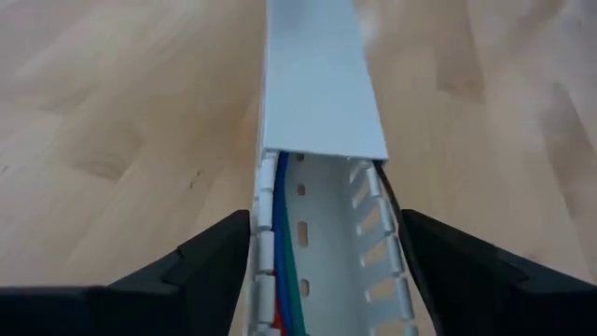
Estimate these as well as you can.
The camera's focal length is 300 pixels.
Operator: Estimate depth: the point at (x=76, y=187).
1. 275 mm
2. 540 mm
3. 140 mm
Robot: 3. 140 mm
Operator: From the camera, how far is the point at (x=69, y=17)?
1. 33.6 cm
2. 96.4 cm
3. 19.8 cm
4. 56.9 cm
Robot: 3. 19.8 cm
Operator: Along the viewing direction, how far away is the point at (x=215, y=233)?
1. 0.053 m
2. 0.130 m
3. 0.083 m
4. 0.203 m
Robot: 3. 0.083 m
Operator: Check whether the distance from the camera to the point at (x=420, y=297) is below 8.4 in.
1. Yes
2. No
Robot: 1. Yes
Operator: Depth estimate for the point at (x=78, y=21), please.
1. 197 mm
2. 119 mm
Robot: 1. 197 mm
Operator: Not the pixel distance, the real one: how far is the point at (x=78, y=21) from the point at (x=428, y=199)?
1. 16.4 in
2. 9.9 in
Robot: 2. 9.9 in
